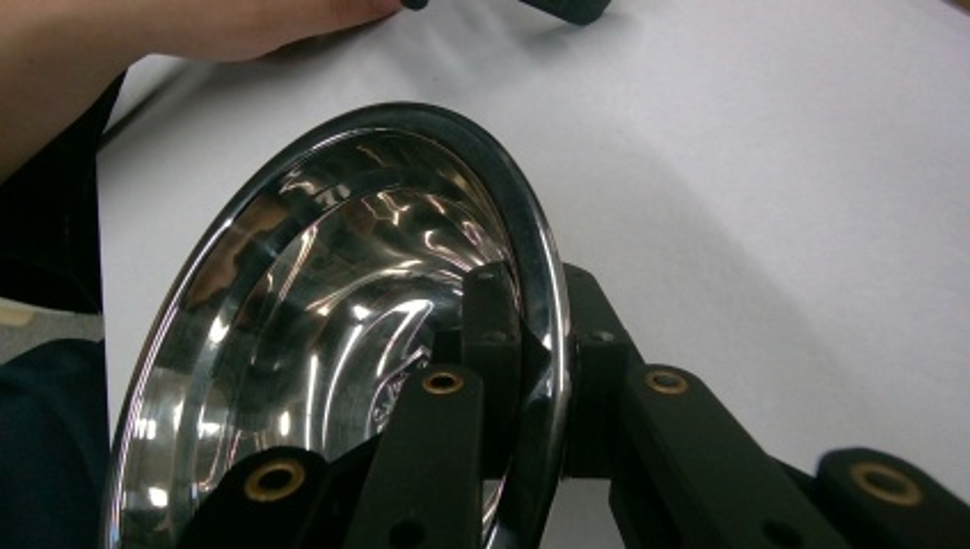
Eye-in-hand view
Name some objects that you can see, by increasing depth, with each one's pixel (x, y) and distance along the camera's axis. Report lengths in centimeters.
- black plastic part: [719, 488]; 6.0 cm
- black plastic part: [872, 497]; 6.0 cm
- black plastic part: [422, 488]; 6.1 cm
- black plastic part: [602, 346]; 8.7 cm
- black plastic part: [490, 337]; 8.9 cm

